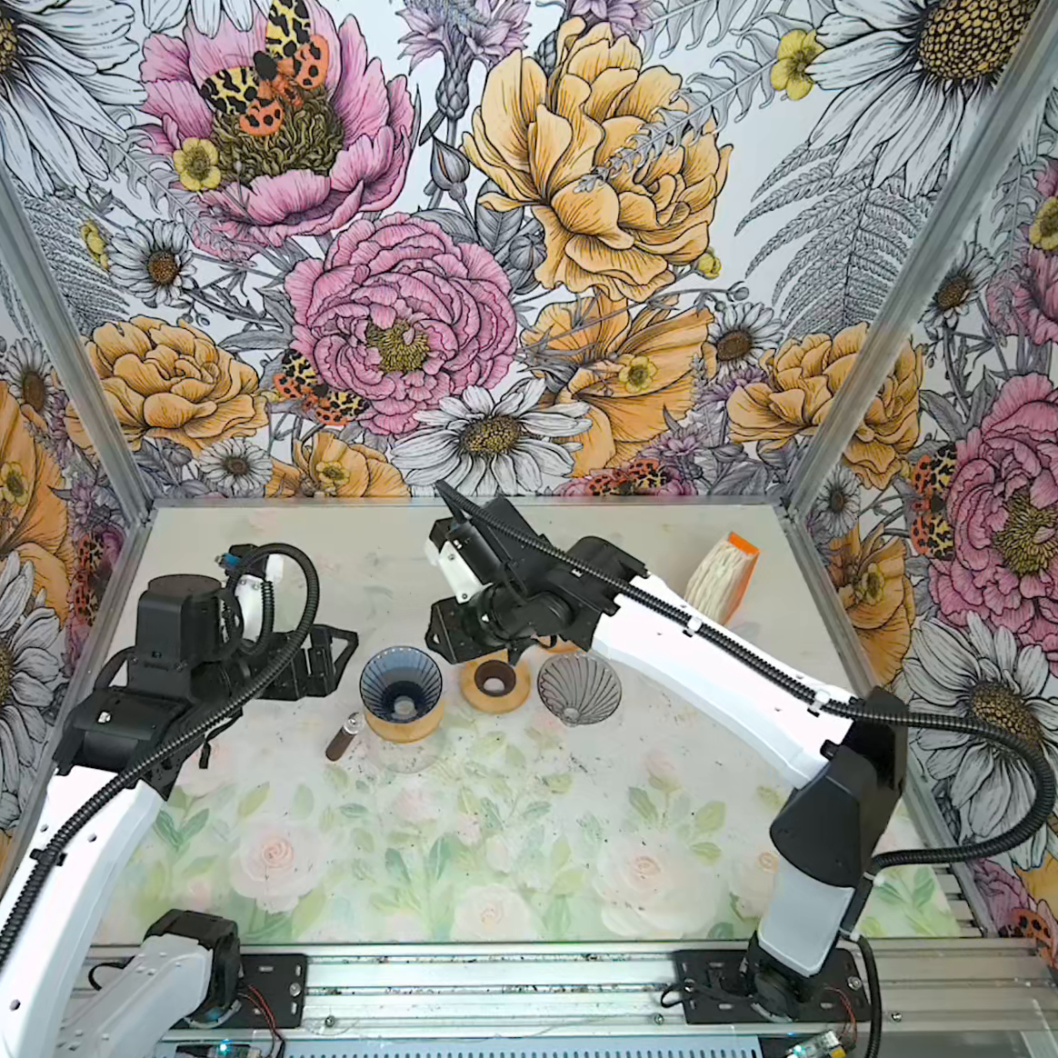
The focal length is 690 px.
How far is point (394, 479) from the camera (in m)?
1.25
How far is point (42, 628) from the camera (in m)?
0.98
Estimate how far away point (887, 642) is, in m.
1.04
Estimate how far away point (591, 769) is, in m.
0.92
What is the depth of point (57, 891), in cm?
42.8
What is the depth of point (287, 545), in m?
0.59
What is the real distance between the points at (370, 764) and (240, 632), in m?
0.35
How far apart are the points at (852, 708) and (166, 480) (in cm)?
112.2
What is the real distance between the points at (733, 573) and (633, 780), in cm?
33.7
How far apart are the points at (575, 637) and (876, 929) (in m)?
0.58
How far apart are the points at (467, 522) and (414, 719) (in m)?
0.33
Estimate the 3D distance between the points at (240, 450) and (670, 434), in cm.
73.7
